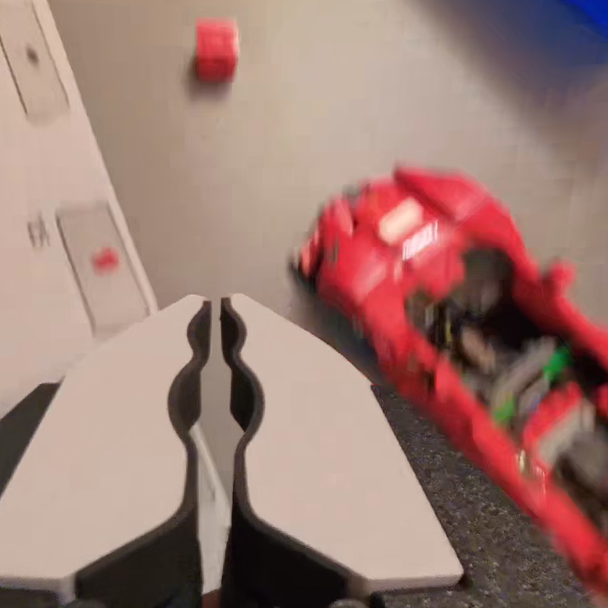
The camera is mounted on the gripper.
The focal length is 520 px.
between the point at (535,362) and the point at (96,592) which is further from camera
point at (535,362)
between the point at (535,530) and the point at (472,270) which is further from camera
point at (472,270)
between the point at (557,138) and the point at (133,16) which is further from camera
point at (557,138)
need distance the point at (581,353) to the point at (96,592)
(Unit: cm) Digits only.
18.9
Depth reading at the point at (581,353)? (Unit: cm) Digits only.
20.2
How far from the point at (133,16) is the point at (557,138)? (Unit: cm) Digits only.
18.7
